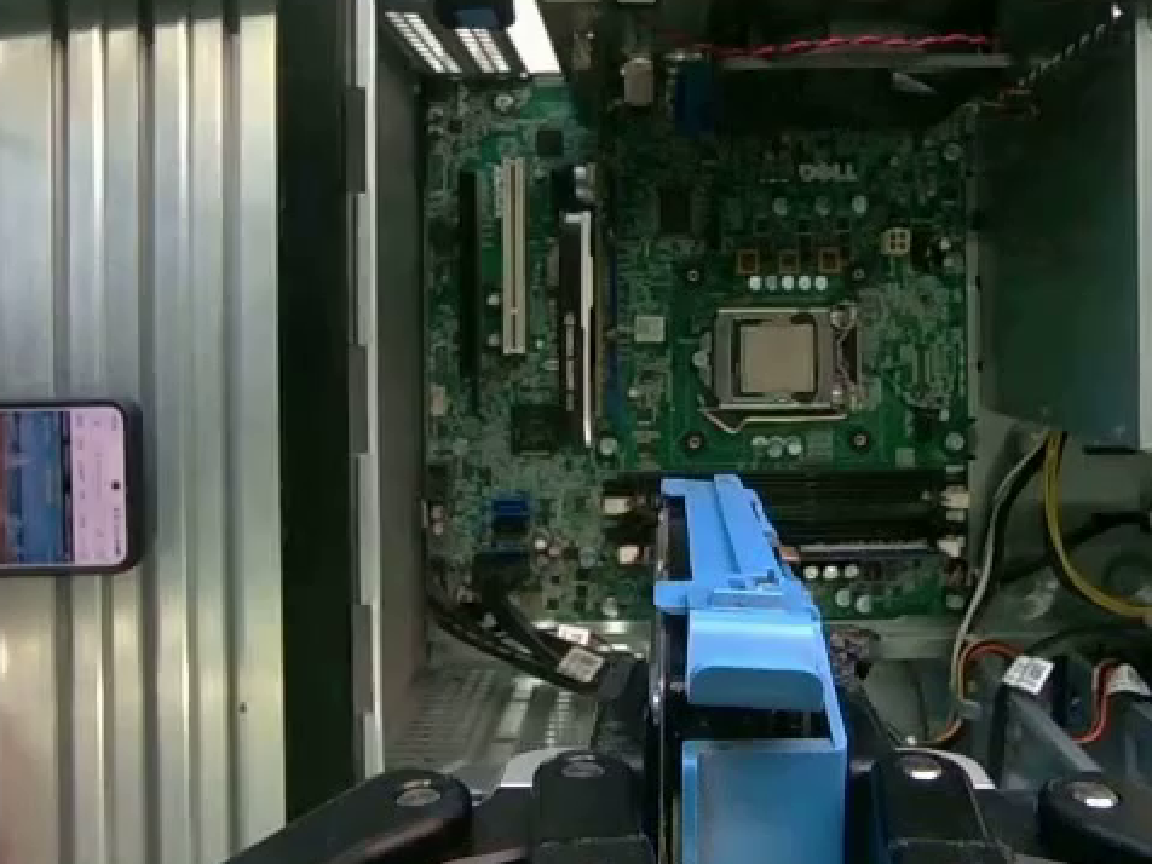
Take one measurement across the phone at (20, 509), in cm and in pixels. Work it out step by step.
True size ≈ 7.6 cm
Endpoints: (19, 405), (22, 572)
Apparent size = √((22 - 19)² + (572 - 405)²) = 167 px
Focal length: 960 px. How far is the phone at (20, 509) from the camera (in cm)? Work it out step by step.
Distance from the camera = focal length · true size / apparent size = 960 · 7.6 / 167 = 43.7 cm
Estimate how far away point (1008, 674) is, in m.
0.374
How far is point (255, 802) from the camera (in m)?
0.444
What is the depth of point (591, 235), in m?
0.363
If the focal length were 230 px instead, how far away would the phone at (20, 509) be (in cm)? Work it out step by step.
Distance from the camera = focal length · true size / apparent size = 230 · 7.6 / 167 = 10.5 cm
